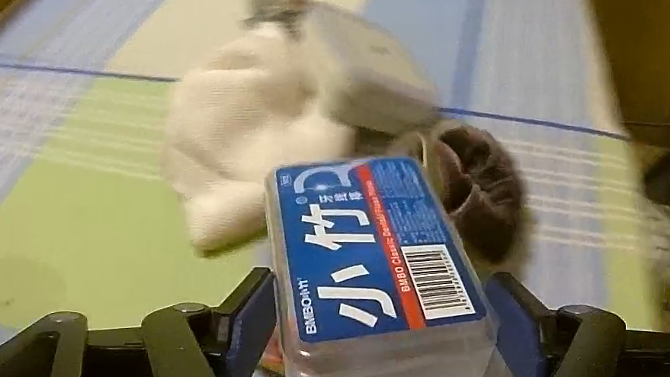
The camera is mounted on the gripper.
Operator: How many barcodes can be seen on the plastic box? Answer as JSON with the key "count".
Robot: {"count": 1}
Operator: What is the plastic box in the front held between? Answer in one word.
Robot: Jaws
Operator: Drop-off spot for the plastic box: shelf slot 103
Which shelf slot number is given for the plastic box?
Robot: The plastic box should go in shelf slot 103.
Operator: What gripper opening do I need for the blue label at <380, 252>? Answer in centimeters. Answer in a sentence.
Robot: The real-world width of the blue label at <380, 252> is close to 4.0 centimetres.
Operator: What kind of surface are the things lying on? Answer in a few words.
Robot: A striped, checked cloth
